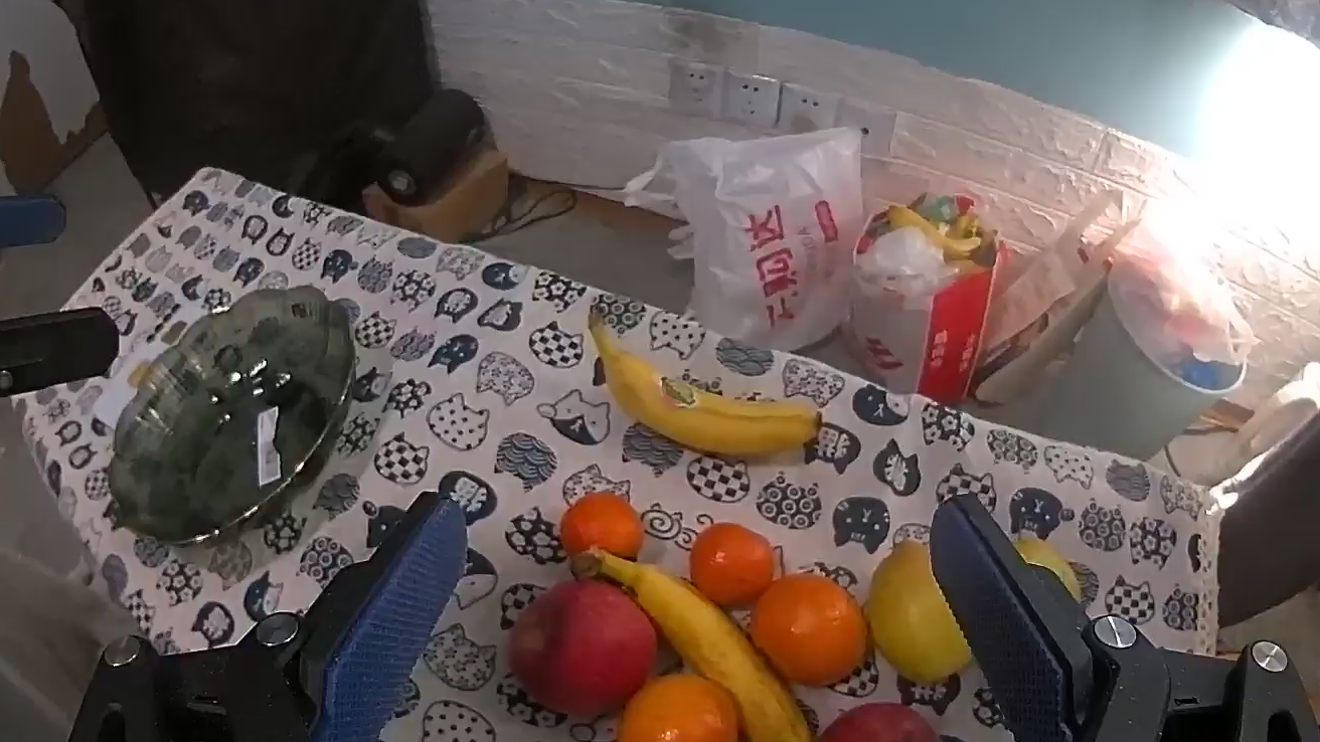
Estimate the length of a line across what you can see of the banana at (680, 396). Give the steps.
Actual span ~ 13.2 cm
Endpoints: (604, 365), (798, 446)
Span in the image = sqrt((798 - 604)**2 + (446 - 365)**2) = 210 px
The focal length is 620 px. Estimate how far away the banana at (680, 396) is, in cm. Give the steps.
Distance = focal length * actual span / span in the image = 620 * 13.2 / 210 = 39.0 cm
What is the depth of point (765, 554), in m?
0.33
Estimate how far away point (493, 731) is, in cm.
27.6
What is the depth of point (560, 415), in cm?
41.3
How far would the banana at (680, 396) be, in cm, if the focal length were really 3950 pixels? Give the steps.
Distance = focal length * actual span / span in the image = 3950 * 13.2 / 210 = 248.3 cm
